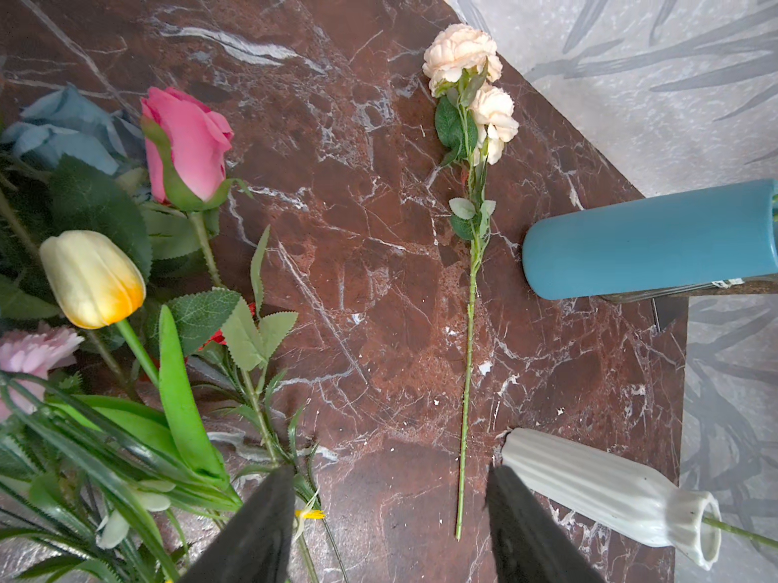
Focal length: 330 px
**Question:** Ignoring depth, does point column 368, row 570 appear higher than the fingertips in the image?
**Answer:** No.

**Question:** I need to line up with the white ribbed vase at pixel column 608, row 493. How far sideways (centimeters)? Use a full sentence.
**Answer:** Taken left-right from the claw, the white ribbed vase at pixel column 608, row 493 is located 19.3cm right.

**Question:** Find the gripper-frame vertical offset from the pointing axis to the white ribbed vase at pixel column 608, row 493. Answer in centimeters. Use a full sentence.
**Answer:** The gripper's vertical error to the white ribbed vase at pixel column 608, row 493, expressed in its own frame, is 19.2cm down.

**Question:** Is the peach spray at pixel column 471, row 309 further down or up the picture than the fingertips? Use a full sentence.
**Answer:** In the picture, the peach spray at pixel column 471, row 309 appears further up.

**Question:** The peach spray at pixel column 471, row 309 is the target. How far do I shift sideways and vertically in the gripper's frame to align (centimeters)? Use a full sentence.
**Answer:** To center the peach spray at pixel column 471, row 309 on the tool axis, the gripper moves 9.0cm right and 9.4cm down.

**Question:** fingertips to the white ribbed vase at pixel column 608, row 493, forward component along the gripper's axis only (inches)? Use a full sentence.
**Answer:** To be level with the white ribbed vase at pixel column 608, row 493, the gripper must still advance 5.0in.

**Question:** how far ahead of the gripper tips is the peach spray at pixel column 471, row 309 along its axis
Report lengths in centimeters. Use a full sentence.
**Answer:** To be level with the peach spray at pixel column 471, row 309, the gripper must still advance 26.3cm.

